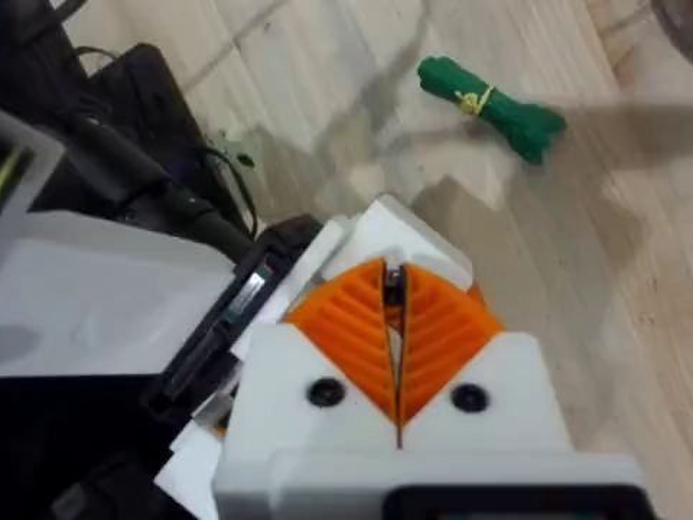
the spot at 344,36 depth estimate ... 373 mm
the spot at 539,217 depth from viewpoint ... 359 mm
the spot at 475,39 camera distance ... 345 mm
